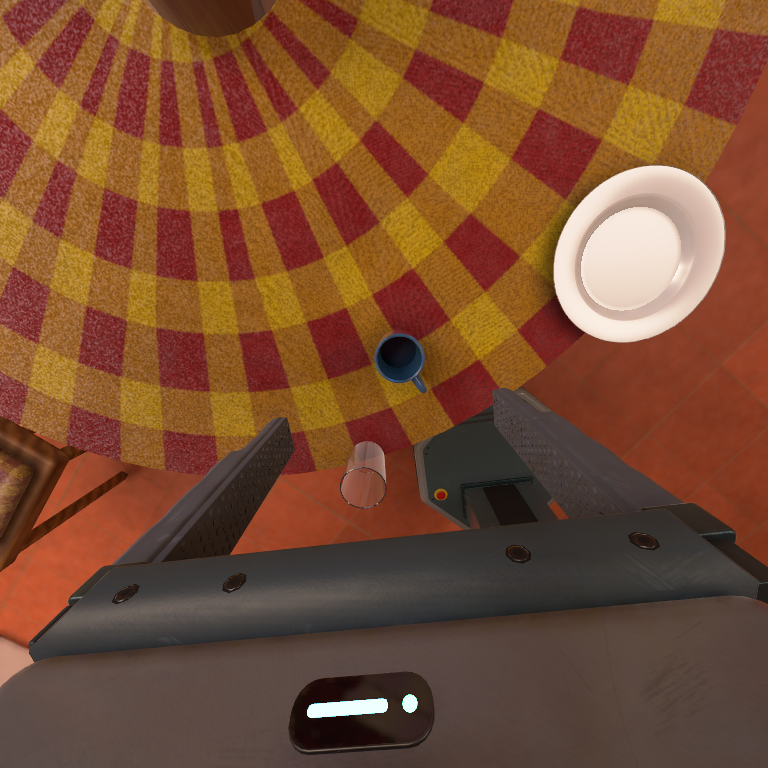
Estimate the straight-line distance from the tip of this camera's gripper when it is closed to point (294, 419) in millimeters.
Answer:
393

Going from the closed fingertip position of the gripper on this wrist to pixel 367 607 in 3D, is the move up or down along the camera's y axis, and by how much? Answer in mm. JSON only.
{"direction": "down", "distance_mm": 16}

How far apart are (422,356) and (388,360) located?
0.297 feet

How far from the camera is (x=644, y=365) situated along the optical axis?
1316 millimetres

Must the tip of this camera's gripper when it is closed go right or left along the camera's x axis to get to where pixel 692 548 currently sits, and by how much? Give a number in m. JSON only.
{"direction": "right", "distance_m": 0.053}

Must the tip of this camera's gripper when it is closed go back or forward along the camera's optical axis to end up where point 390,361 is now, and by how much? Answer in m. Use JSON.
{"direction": "forward", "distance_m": 0.322}

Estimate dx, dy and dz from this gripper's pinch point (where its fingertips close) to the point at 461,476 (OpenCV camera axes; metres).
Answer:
(0.274, 0.309, 0.962)

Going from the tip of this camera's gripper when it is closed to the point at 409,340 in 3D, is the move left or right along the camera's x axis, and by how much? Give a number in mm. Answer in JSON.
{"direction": "right", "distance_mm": 37}

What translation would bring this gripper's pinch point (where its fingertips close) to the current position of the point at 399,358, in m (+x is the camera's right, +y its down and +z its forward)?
(0.021, -0.065, 0.320)

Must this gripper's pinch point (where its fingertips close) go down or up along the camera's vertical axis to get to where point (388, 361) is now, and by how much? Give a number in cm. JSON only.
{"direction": "up", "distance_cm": 6.0}

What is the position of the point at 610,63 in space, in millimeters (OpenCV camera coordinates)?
(297, -420, 426)

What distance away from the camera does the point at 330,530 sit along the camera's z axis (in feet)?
5.073

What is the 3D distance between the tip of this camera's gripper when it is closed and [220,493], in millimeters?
107

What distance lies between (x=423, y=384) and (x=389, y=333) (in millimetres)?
90

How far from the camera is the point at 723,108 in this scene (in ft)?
1.435

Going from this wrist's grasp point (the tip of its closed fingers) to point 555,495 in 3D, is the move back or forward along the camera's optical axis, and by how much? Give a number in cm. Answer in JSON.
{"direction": "back", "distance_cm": 7.9}

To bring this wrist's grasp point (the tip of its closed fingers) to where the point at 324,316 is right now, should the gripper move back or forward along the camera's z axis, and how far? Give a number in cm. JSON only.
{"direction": "forward", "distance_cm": 31.1}

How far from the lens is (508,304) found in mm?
508

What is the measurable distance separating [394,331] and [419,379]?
82 millimetres

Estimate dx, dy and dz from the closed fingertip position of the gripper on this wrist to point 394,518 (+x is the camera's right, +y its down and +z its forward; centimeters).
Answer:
(4.5, 60.6, 131.6)
